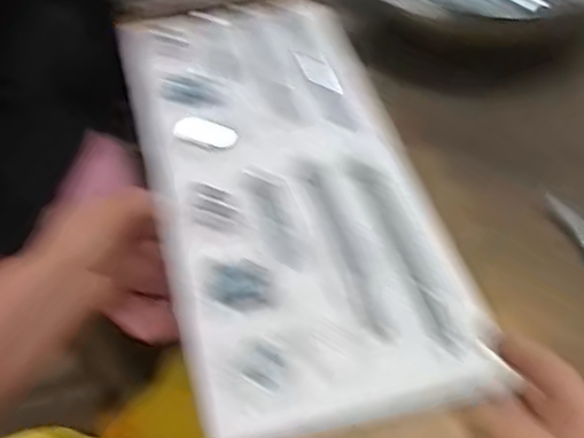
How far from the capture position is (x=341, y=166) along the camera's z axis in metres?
0.601

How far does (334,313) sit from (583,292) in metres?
0.165

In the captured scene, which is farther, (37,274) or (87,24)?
(87,24)

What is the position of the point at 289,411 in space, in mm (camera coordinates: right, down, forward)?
(-2, 118, 466)

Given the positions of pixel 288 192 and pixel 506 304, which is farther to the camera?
pixel 288 192

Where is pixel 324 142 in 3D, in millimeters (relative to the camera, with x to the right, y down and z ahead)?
(26, -63, 624)

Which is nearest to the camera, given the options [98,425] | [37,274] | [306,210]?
[37,274]

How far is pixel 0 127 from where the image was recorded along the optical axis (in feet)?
2.661

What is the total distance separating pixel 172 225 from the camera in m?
0.548

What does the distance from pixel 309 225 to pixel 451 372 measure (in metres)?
0.146

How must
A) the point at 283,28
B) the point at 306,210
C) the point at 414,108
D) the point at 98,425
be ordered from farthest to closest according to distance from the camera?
the point at 98,425 > the point at 283,28 > the point at 414,108 > the point at 306,210

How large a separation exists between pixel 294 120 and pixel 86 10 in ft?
1.060

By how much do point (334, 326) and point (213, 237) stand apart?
0.362 feet

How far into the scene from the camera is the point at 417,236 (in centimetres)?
54.2

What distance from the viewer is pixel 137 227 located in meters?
0.523

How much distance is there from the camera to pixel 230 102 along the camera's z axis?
0.663m

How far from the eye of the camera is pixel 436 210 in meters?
0.560

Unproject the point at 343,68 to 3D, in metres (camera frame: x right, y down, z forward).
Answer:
(0.047, -0.138, 0.686)

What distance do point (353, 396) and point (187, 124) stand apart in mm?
275

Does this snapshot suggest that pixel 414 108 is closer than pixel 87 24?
Yes

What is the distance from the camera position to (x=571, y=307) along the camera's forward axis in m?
0.504

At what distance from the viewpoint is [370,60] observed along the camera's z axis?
67.9 centimetres

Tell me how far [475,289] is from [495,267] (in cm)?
2.4
